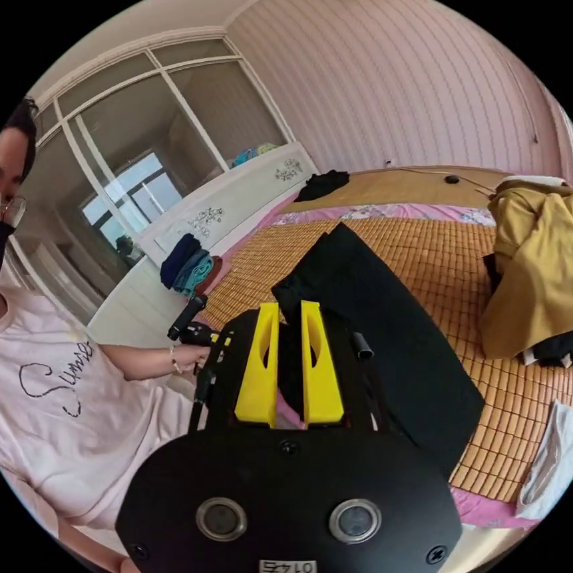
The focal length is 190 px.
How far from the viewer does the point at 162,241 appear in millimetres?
1193

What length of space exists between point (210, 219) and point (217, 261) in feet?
1.814

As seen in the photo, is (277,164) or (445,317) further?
(277,164)

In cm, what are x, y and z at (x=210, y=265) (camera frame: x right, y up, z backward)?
(-42.6, 12.4, -99.6)

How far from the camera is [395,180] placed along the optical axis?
1.132 metres

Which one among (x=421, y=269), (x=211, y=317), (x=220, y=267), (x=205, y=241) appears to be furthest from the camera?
(x=205, y=241)

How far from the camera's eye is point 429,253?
51.6cm

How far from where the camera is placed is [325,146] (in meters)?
1.671

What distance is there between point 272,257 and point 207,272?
375 mm

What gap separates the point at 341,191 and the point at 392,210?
67.9 cm

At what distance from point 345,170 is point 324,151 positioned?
30.5 centimetres

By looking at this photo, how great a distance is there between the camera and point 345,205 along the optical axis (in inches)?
43.67

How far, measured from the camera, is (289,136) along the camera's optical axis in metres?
1.719

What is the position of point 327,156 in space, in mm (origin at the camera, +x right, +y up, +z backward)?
(433, 1442, -1751)

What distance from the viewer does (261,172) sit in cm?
157.4

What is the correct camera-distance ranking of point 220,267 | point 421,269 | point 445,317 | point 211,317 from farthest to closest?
1. point 220,267
2. point 211,317
3. point 421,269
4. point 445,317

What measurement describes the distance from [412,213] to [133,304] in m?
1.980

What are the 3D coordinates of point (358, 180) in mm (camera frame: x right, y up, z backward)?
(632, 963, -1452)

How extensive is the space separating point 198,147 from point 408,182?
171.5cm

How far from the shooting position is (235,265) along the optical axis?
117.9cm

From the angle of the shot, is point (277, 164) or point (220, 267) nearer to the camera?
point (220, 267)

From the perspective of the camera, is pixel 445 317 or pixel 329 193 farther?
pixel 329 193

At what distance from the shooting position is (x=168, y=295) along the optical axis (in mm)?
1408
